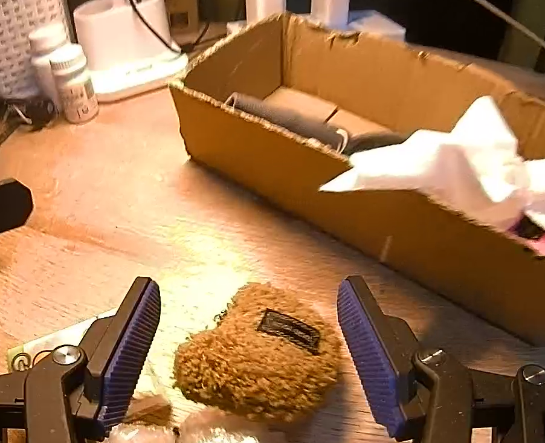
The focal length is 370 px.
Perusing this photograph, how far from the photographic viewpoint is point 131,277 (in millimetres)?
192

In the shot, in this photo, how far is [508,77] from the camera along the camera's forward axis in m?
0.351

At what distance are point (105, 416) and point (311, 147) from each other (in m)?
0.129

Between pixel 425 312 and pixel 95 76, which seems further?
pixel 95 76

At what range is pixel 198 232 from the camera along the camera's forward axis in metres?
0.213

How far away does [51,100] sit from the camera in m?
0.275

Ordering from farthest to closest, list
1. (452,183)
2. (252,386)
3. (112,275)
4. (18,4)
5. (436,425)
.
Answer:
(18,4) > (112,275) > (452,183) > (252,386) > (436,425)

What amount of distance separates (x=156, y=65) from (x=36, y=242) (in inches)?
8.06

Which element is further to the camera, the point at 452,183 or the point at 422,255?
the point at 422,255

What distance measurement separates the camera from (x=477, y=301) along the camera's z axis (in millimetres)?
166

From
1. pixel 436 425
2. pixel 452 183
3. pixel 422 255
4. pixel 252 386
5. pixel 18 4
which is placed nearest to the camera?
pixel 436 425

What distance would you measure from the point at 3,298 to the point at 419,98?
30.0 cm

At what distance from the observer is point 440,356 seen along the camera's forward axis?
0.261ft

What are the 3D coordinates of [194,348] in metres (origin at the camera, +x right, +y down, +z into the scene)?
(-0.026, 0.045, 0.123)

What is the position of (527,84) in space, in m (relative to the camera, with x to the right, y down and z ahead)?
(0.306, -0.152, 0.344)

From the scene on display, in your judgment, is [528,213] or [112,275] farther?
[112,275]

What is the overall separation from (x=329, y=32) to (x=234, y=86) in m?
0.082

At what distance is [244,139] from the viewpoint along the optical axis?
188 mm

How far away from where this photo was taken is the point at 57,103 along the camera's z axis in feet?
0.917

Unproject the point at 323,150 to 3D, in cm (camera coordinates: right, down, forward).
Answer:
(2.2, -3.0, 15.5)

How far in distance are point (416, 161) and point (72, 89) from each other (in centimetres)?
25.9

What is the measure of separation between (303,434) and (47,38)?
0.328 m

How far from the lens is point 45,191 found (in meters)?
0.228
